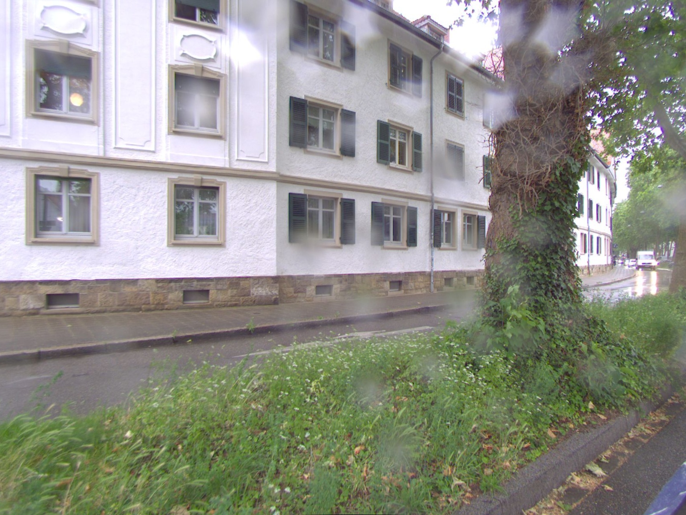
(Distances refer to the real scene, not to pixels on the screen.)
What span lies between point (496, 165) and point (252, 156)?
29.5 feet

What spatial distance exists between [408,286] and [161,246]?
29.7 ft

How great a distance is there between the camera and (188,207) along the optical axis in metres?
12.5

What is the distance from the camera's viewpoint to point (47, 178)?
35.5 feet

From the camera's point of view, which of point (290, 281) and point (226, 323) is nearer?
point (226, 323)

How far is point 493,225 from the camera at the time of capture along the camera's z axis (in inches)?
198

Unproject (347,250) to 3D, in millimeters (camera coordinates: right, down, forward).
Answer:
(175, -224, 14706)

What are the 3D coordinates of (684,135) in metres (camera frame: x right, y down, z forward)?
(9.30, -3.20, 11.27)

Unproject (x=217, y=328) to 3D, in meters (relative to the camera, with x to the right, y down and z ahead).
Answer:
(-2.65, 1.44, 9.12)

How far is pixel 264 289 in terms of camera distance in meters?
12.7

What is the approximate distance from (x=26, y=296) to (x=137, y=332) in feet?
13.3

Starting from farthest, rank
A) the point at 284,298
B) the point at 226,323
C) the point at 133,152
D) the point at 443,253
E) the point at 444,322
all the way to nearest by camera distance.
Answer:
the point at 443,253 → the point at 284,298 → the point at 133,152 → the point at 444,322 → the point at 226,323

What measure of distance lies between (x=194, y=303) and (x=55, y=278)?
3.31 m

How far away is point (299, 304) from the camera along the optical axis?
41.8ft

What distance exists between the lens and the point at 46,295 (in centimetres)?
1072

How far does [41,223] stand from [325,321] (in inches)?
302

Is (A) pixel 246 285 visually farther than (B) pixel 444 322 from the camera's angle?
Yes

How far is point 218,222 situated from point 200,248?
896 mm

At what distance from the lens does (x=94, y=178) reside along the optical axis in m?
11.1

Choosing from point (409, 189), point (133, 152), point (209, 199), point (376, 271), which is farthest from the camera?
point (409, 189)

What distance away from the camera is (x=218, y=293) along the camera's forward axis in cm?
1217

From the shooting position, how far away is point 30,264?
417 inches
